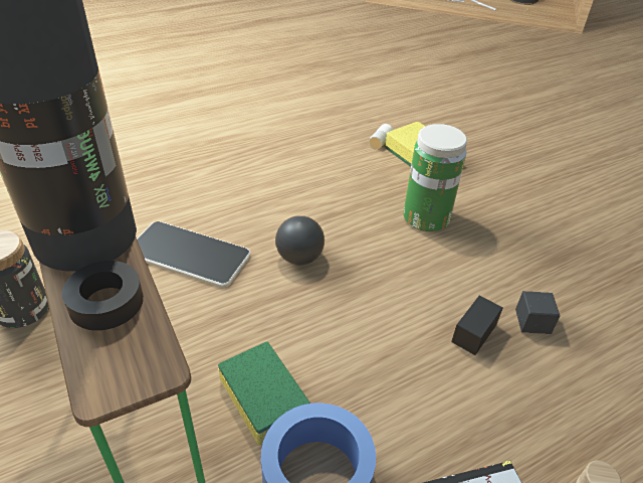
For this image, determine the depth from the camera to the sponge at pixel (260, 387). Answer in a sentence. I'd estimate 61 centimetres.
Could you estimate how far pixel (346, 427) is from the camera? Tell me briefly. Close to 56 centimetres.
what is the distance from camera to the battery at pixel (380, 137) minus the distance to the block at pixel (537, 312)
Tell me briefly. 30 centimetres behind.
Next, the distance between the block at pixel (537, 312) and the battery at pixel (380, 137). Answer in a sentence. It's about 43 centimetres.
